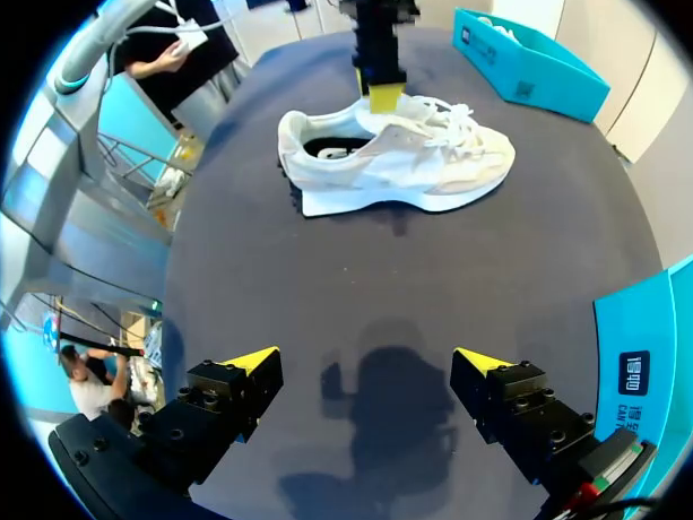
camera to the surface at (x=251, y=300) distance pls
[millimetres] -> I'd estimate 275 mm.
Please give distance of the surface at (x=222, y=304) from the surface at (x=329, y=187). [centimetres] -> Roughly 20.3 cm in a straight line.
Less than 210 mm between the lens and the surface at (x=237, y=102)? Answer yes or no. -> No
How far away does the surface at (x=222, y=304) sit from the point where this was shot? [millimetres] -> 282 mm, roughly.
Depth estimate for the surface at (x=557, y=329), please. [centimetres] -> I'd say 19.1 cm.
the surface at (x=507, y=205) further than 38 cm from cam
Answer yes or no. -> No
